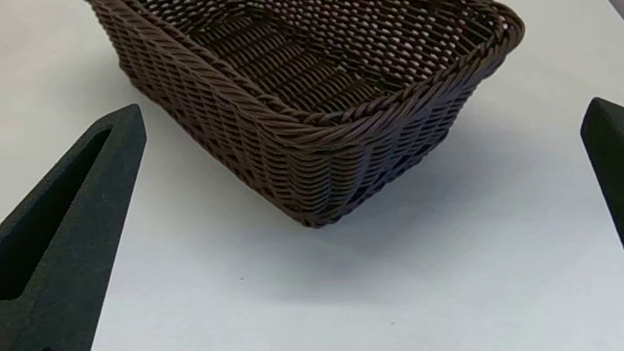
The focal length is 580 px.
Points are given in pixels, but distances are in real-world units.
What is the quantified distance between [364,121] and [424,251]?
0.324ft

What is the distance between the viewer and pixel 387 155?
12.91 inches

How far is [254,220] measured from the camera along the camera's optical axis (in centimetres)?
35.3

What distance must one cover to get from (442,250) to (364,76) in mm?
170

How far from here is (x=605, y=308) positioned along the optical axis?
0.307 meters

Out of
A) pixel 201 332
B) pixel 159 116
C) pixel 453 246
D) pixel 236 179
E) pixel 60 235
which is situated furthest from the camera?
pixel 159 116

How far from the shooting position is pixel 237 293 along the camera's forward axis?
315 millimetres

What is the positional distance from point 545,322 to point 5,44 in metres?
0.491

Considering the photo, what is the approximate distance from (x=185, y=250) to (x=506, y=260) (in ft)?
0.607

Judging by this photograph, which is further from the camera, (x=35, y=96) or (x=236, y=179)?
(x=35, y=96)

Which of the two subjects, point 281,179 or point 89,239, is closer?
point 89,239

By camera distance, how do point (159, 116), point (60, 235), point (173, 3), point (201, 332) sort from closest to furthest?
1. point (60, 235)
2. point (201, 332)
3. point (159, 116)
4. point (173, 3)

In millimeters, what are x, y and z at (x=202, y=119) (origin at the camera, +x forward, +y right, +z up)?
(366, -70, 36)

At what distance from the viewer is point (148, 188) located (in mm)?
374

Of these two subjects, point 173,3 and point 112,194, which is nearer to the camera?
point 112,194

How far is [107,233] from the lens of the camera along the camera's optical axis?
4.06 inches

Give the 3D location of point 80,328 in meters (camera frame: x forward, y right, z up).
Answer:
(0.090, -0.036, -0.024)

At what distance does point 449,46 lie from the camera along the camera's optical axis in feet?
1.285

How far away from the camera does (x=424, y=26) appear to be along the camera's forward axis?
0.405 m

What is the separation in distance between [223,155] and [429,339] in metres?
0.174

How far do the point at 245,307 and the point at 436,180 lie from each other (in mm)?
152

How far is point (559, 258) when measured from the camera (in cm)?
33.2

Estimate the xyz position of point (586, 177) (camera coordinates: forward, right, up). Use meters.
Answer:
(0.382, 0.182, -0.001)
